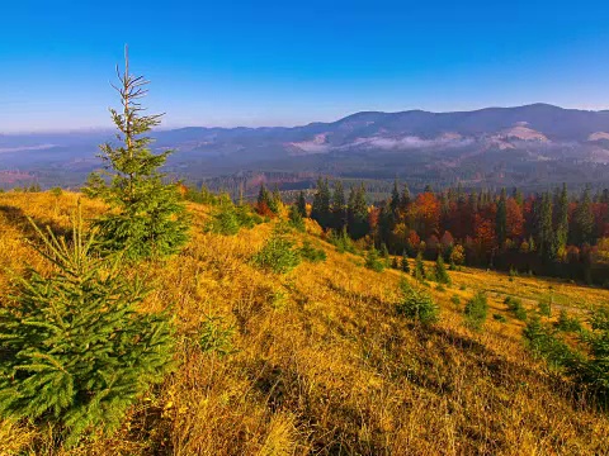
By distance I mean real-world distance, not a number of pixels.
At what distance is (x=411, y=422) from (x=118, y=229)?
24.9ft

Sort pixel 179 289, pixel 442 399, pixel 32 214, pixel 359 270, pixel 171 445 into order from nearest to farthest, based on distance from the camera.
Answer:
pixel 171 445, pixel 442 399, pixel 179 289, pixel 32 214, pixel 359 270

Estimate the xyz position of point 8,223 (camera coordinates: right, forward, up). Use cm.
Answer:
(-870, 1090, 11)

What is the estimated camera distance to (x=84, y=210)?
15.2m

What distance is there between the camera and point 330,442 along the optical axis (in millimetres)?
4201

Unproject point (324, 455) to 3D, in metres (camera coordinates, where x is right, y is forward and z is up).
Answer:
(0.25, 4.08, -2.74)

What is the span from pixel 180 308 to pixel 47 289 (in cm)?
411

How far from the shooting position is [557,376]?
7.91m

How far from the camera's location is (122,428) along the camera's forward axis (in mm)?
3827

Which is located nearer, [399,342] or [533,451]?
[533,451]

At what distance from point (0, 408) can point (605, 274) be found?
9079 cm

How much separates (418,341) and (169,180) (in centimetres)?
839

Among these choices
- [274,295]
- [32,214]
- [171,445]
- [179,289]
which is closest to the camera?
[171,445]

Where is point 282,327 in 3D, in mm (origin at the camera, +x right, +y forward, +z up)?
(-507, 8403, -2452)

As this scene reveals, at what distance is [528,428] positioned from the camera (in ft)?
16.8

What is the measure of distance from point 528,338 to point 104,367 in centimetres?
1539

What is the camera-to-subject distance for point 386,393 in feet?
19.4

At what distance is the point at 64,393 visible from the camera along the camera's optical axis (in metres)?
3.32

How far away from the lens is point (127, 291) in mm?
4261

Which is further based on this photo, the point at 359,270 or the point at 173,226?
the point at 359,270

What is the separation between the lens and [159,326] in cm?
399

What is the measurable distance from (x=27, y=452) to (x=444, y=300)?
27548 millimetres

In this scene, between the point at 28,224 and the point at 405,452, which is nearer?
the point at 405,452
